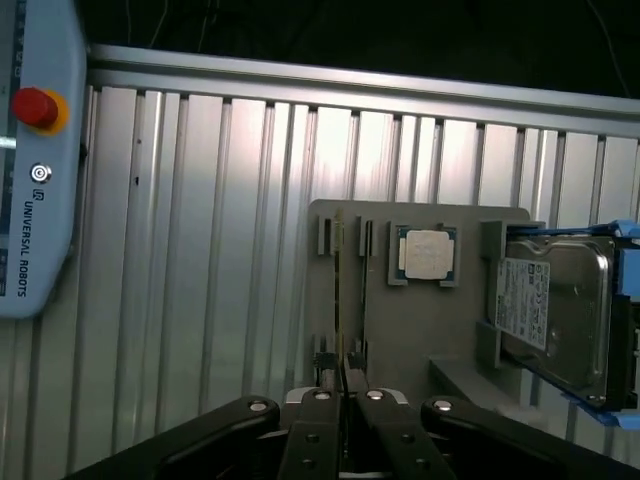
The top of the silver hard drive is 14.8cm above the table.
